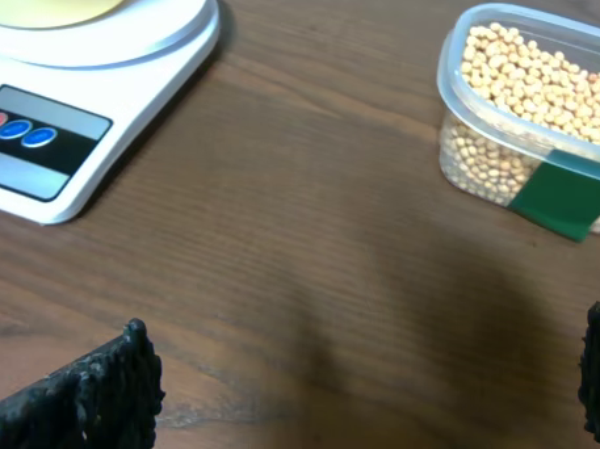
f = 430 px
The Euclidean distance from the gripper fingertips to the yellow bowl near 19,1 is 250 mm.
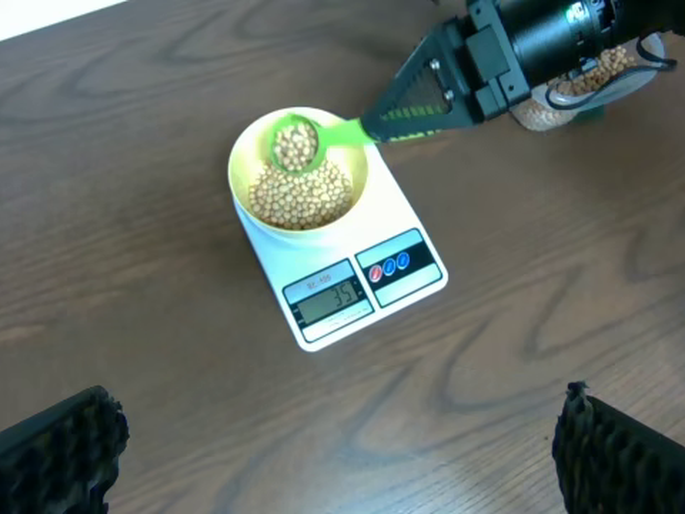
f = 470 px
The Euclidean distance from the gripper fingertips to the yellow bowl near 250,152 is 347 mm.
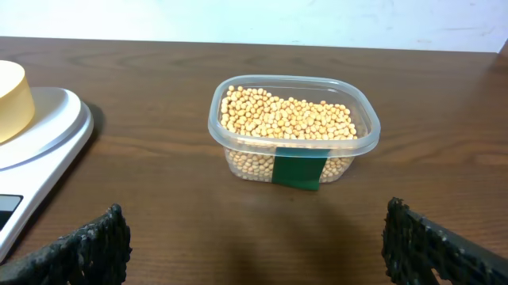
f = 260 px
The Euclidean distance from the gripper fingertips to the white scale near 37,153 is 262 mm.
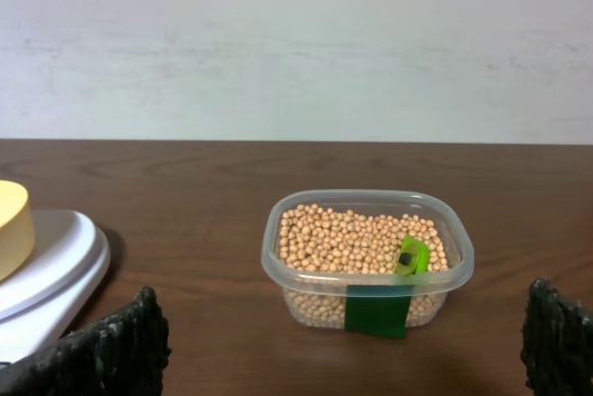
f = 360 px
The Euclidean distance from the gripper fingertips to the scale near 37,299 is 289 mm.
